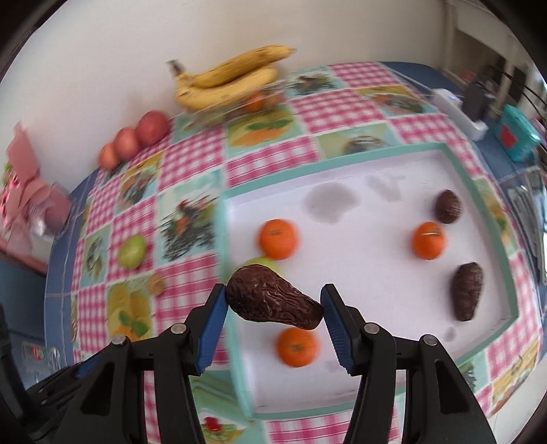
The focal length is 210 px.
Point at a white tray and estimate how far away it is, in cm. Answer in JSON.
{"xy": [363, 253], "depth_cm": 18.7}
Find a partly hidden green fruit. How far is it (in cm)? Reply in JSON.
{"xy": [132, 253], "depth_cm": 22.9}
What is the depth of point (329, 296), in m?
0.098
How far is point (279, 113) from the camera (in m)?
0.298
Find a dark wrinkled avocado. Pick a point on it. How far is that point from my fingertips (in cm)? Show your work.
Where the fingertips would meet: at (274, 292), depth ≈ 12.9 cm
Dark wrinkled avocado: at (259, 295), depth ≈ 10.3 cm
Ahead = object depth - fingertip depth = 10.3 - 12.9 = -2.6 cm
Right of the fingertips ≈ -0.8 cm
Down from the fingertips ≈ -0.6 cm
Distance = √(ahead² + right² + down²) = √((-2.6)² + (-0.8)² + (-0.6)²) = 2.8 cm
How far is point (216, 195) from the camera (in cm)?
26.3
